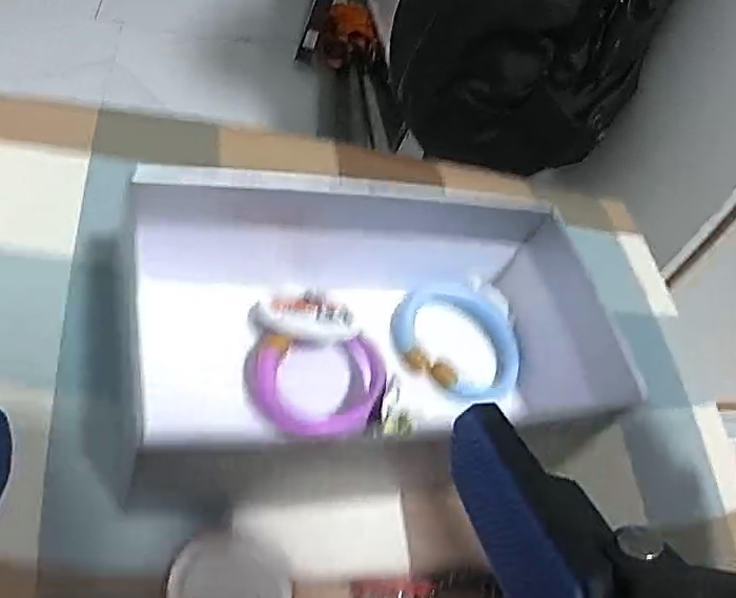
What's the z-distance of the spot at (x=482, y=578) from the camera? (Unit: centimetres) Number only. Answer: 22.3
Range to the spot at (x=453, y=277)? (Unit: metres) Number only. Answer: 0.297
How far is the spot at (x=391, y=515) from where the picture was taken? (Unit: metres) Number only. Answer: 0.233
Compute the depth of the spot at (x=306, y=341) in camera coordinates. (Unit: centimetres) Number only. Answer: 25.1
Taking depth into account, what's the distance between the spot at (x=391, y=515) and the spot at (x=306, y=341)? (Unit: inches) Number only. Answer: 3.0
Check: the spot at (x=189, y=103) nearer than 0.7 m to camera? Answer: No
